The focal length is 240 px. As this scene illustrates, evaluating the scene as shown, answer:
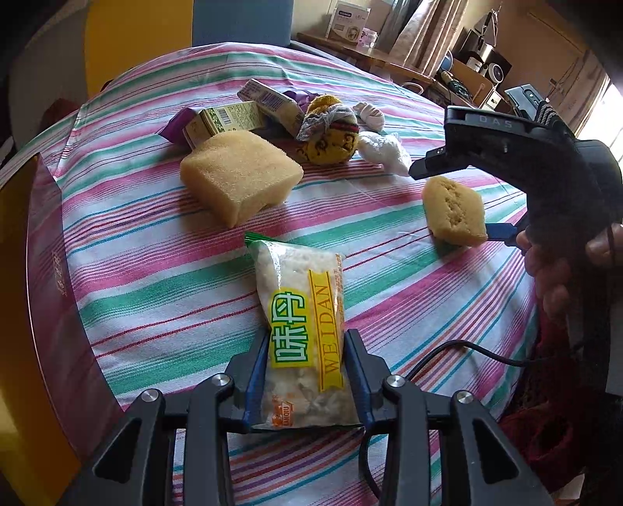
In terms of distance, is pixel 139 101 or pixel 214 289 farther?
pixel 139 101

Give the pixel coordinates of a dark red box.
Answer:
(46, 273)

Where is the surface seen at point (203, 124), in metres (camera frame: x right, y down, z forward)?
(-0.076, -0.109, 0.142)

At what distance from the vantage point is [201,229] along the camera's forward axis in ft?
0.48

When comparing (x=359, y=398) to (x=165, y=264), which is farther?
(x=165, y=264)

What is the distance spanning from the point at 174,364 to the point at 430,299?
0.17m

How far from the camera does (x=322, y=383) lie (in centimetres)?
9.5

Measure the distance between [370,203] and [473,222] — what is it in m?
0.10

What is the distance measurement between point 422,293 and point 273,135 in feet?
0.65

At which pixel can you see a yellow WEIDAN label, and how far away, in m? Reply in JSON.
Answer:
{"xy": [302, 331], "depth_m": 0.102}

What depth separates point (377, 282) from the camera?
157 millimetres

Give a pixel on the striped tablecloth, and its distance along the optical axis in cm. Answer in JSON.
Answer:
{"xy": [155, 280], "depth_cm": 12.2}

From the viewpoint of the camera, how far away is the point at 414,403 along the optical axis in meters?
0.06

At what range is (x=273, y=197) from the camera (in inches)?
5.93

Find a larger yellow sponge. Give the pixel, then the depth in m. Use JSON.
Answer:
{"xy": [240, 181], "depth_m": 0.130}

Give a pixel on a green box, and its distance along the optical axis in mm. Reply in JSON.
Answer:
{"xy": [226, 123], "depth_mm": 151}

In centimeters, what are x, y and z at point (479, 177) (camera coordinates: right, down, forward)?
(30.2, -16.3, 31.2)

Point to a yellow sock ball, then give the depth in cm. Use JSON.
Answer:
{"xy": [331, 136], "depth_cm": 17.8}

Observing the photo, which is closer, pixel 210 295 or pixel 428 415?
pixel 428 415

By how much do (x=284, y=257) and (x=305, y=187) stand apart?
3.75 inches

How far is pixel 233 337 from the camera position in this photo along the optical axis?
0.390 feet

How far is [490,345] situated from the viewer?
0.15m

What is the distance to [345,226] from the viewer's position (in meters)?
0.18
